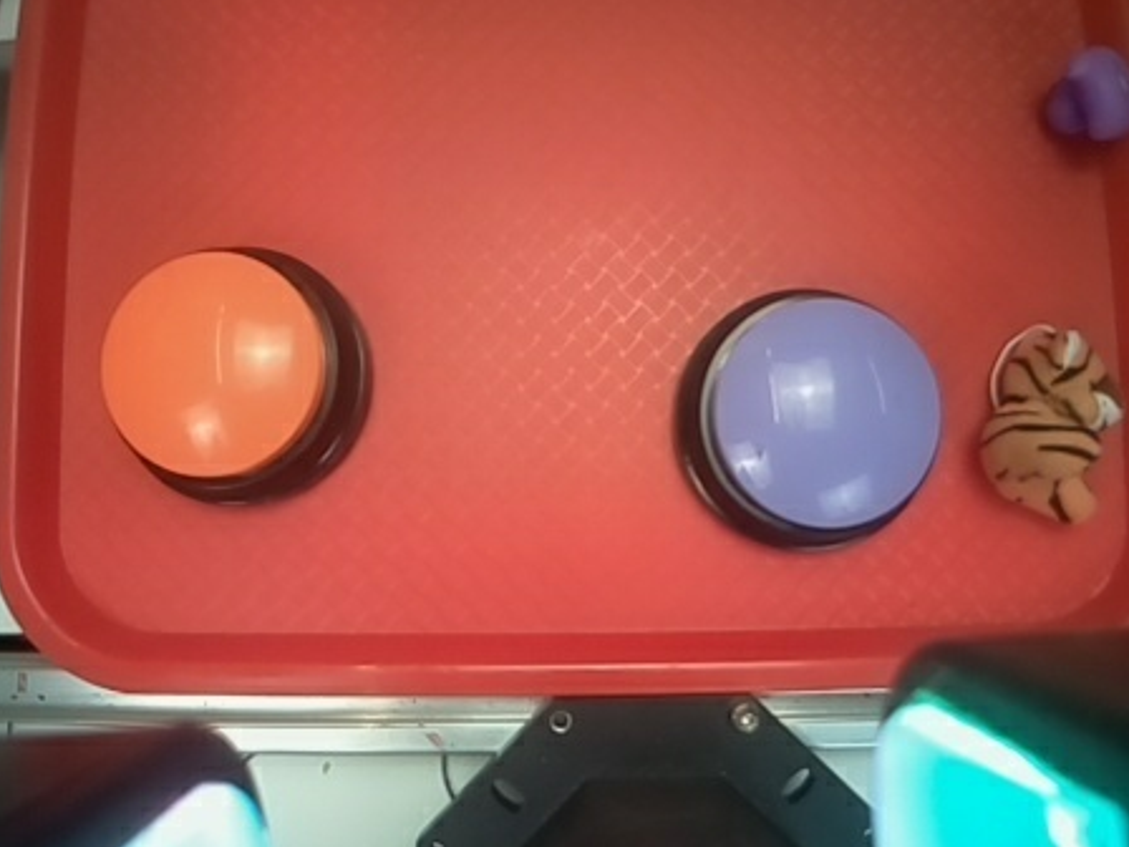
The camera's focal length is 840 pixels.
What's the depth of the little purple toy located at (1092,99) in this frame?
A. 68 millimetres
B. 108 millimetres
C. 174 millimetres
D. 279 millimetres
D.
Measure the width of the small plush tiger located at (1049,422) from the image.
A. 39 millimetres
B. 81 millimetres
A.
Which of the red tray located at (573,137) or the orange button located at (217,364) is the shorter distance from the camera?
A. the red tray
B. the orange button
B.
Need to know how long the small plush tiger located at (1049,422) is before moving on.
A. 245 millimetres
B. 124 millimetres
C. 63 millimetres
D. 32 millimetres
C.
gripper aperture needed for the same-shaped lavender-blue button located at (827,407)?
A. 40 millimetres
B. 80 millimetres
B.
